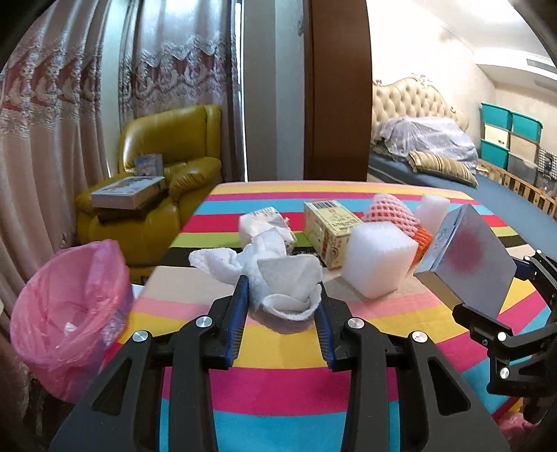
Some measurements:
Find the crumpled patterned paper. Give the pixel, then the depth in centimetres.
(261, 223), 27.1 centimeters
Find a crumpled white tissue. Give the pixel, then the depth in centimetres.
(279, 278), 10.4 centimeters
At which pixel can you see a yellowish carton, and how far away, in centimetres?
(331, 226), 24.7 centimeters
